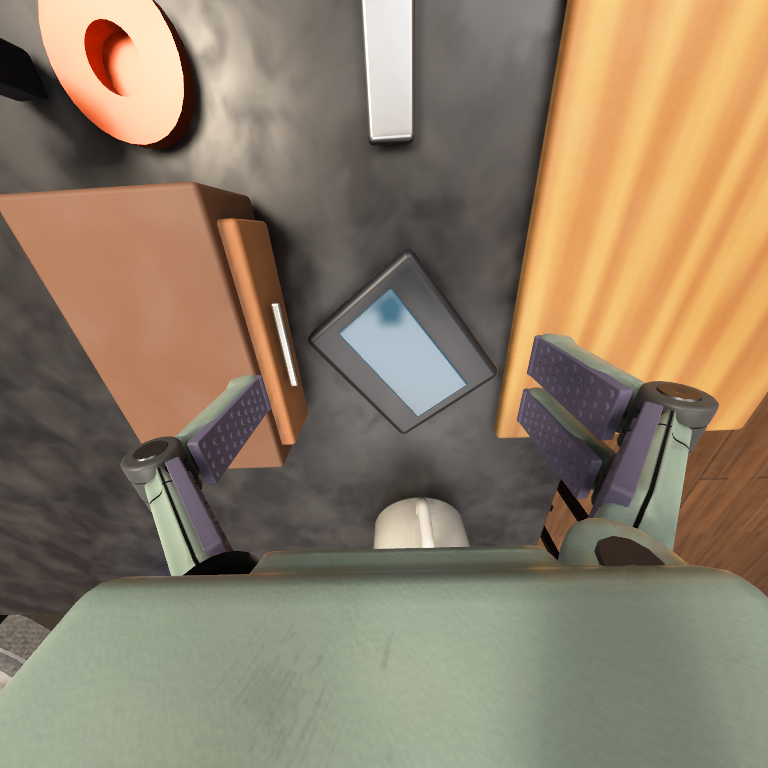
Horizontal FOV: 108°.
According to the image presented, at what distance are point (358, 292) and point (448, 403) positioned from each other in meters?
0.11

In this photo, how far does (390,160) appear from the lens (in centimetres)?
17.0

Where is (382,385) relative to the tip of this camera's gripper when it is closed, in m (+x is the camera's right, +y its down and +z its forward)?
(-0.006, 0.000, 0.092)

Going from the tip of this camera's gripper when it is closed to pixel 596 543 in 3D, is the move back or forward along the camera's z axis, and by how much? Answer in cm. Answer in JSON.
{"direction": "back", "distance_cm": 9.1}

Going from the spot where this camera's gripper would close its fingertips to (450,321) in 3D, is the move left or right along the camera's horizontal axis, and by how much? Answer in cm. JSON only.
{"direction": "right", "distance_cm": 4.3}

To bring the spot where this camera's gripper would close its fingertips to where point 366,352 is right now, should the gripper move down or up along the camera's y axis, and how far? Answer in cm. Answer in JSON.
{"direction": "up", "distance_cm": 2.4}

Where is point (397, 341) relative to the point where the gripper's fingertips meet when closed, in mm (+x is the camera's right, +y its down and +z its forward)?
(5, -32, 71)

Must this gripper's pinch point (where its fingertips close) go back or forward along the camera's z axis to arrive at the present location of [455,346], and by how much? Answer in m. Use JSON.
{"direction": "forward", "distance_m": 0.076}

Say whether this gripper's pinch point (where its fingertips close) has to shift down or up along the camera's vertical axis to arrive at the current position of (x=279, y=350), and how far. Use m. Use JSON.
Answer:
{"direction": "up", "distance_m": 0.024}

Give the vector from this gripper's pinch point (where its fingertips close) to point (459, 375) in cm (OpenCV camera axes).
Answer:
(5.4, -0.8, 8.4)

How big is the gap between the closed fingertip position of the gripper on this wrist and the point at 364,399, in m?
0.12

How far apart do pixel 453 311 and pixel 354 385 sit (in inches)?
3.70

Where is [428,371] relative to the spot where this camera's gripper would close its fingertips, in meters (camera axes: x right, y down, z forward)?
(0.030, -0.011, 0.083)

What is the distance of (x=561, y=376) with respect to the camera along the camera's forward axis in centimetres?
10.0

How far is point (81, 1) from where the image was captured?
134mm

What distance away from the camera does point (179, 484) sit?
0.07 meters

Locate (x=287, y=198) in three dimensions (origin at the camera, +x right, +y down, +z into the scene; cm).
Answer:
(-6.3, -12.0, 18.0)

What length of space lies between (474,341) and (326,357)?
112 millimetres

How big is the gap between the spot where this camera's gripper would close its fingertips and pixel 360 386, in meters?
0.10

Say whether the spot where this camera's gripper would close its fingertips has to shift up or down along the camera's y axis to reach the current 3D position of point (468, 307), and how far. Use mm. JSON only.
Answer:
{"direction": "up", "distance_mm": 60}
